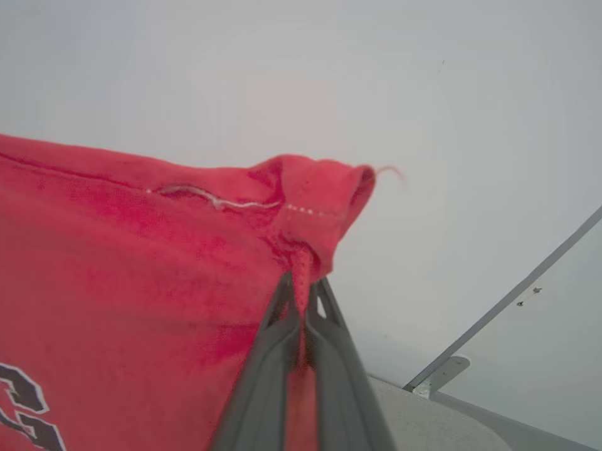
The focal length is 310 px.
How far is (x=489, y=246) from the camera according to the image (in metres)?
0.402

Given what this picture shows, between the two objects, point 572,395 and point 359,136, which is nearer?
point 359,136

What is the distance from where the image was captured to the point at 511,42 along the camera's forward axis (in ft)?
0.912

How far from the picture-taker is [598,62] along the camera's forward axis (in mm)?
274

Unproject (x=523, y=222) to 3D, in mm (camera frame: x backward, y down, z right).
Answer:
(-372, -4, 268)

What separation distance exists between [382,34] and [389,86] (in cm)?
4.8

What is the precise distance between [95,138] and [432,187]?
0.471 meters

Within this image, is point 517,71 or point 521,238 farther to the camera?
point 521,238

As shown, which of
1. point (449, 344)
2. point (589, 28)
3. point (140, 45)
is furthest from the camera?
point (449, 344)

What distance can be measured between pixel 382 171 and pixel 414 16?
0.518 feet

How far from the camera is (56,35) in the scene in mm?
357

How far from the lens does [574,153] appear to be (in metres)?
0.313

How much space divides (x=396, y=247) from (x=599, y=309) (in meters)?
0.363

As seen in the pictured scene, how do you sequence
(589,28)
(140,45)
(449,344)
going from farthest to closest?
(449,344) → (140,45) → (589,28)

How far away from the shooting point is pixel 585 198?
1.115 feet

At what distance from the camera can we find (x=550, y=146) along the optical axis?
12.35 inches

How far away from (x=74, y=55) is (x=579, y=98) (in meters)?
0.559

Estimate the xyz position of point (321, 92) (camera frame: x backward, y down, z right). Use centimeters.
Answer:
(-33.2, -14.2, 2.2)

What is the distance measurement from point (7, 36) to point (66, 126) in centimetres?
12.5

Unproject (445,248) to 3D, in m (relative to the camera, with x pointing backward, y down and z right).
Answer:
(-0.420, 0.032, 0.195)

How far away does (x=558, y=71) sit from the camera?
0.925 ft

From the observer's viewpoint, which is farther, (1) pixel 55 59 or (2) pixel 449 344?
(2) pixel 449 344

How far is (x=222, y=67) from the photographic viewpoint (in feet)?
1.118
